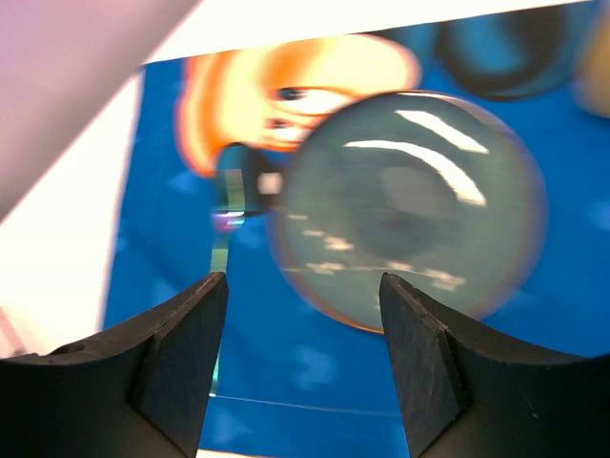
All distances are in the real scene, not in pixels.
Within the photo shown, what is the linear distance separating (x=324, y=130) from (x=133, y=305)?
25.8 centimetres

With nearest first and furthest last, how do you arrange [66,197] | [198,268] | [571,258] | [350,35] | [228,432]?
[571,258], [228,432], [198,268], [350,35], [66,197]

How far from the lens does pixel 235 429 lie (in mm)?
323

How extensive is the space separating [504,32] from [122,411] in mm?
429

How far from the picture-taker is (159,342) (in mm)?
83

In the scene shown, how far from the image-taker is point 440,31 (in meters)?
0.373

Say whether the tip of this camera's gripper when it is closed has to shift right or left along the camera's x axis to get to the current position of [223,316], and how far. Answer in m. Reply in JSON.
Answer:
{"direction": "left", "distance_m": 0.030}

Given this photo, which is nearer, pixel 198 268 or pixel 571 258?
pixel 571 258

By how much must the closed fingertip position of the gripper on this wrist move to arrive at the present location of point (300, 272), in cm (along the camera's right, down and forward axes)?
(-0.1, 1.9, 18.5)

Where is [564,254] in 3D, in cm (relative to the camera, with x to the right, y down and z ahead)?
(21.0, 2.1, 29.7)

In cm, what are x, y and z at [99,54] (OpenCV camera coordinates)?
(-26.2, -22.4, 48.1)

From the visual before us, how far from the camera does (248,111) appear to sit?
0.398 m

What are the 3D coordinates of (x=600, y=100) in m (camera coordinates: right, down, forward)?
(0.251, -0.106, 0.311)

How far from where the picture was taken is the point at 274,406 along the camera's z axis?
0.320 meters

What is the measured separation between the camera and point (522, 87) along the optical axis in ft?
1.111

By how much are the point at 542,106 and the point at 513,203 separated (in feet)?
0.313

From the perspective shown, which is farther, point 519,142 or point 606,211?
point 519,142

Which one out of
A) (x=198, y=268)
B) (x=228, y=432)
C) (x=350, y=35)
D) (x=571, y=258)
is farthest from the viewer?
(x=350, y=35)

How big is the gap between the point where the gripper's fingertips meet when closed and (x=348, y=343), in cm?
19.0

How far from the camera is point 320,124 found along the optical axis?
371 mm

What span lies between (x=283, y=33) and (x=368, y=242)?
25.6cm

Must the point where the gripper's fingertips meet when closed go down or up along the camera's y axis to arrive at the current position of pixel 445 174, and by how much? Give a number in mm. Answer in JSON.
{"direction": "up", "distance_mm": 68}

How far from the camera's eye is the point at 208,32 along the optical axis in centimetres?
44.1

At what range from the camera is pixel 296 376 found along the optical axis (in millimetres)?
322

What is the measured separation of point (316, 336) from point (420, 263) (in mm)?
108

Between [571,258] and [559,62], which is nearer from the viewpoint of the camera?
[571,258]

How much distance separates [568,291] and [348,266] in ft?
0.567
